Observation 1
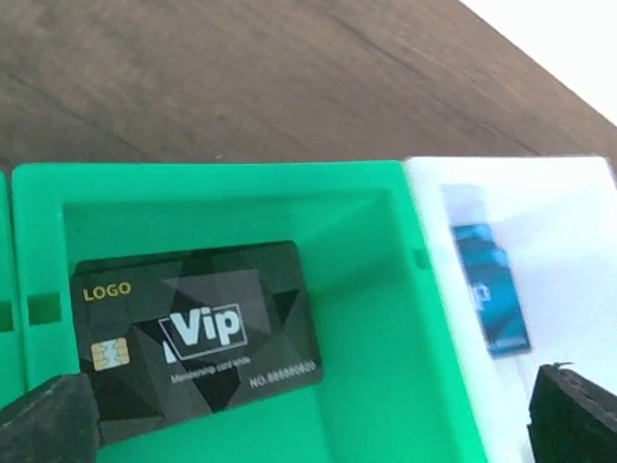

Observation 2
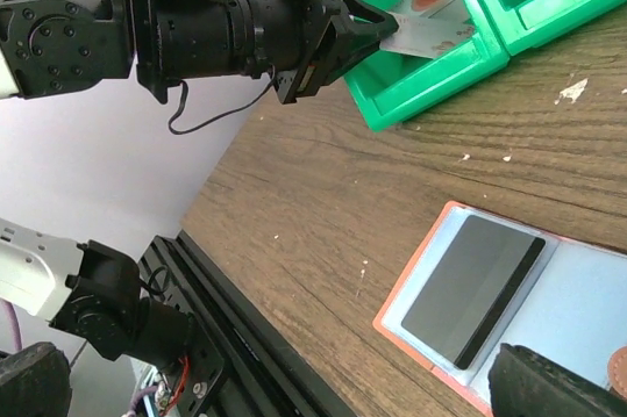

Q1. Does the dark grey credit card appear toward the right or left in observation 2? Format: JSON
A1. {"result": "right"}

